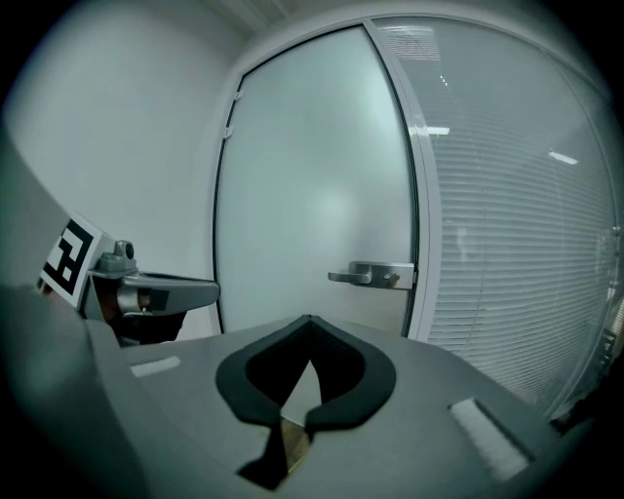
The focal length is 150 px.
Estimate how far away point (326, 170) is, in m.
0.415
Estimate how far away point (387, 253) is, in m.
0.346
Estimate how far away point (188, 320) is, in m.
0.671
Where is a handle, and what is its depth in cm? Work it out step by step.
Position in the image: (375, 275)
Endpoints: (371, 287), (373, 262)
Size in pixels = √((373 - 371)² + (287 - 262)²) = 25 px
True size ≈ 6.2 cm
Depth = focal length · true size / size in pixels = 150 · 6.2 / 25 = 37.2 cm
